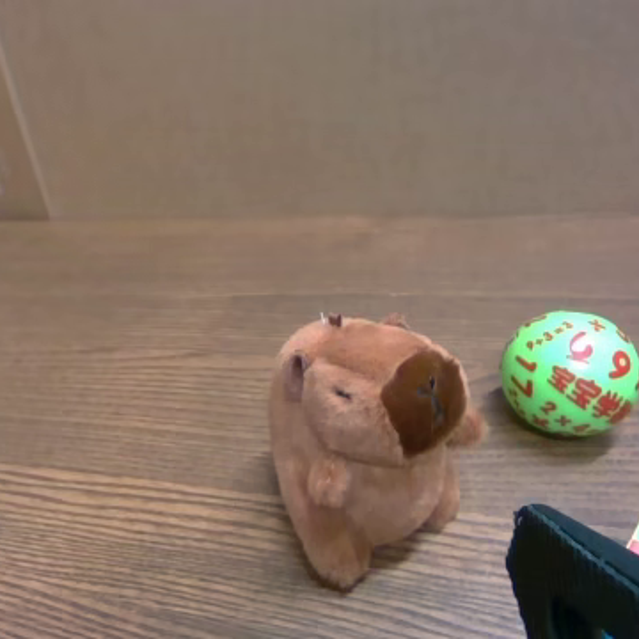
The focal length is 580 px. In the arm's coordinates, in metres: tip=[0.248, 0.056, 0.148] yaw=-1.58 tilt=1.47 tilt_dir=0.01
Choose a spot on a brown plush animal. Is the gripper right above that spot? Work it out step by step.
Brown plush animal: at (371, 416)
Going straight down, the gripper lands: below the picture
Error right in the picture ≈ 0.043 m
Error up in the picture ≈ 0.098 m
Picture right, in the arm's axes = (cos(yaw), sin(yaw)) = (cos(-1.58), sin(-1.58)) = (-0.009, -1.000)
Picture up, in the arm's axes = (-sin(yaw), cos(yaw)) = (1.000, -0.009)
Move = error right × picture right + error up × picture up = 0.043 × (-0.009, -1.000) + 0.098 × (1.000, -0.009) = (0.098, -0.044) m
Goal = tip + move = (0.248, 0.056) + (0.098, -0.044) = (0.346, 0.012) m
Length of the move = √(0.098² + (-0.044)²) = 0.107 m
Lined up (within 0.02 m)? 0.107 ≥ 0.02, so no
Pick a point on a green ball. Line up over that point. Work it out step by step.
Green ball: at (570, 362)
Going straight down, the gripper lands: below the picture
Error right in the picture ≈ 0.152 m
Error up in the picture ≈ 0.164 m
Picture right, in the arm's axes = (cos(yaw), sin(yaw)) = (cos(-1.58), sin(-1.58)) = (-0.009, -1.000)
Picture up, in the arm's axes = (-sin(yaw), cos(yaw)) = (1.000, -0.009)
Move = error right × picture right + error up × picture up = 0.152 × (-0.009, -1.000) + 0.164 × (1.000, -0.009) = (0.163, -0.153) m
Goal = tip + move = (0.248, 0.056) + (0.163, -0.153) = (0.411, -0.097) m
Length of the move = √(0.163² + (-0.153)²) = 0.224 m
Lined up before moving (within 0.02 m)? 0.224 ≥ 0.02, so no
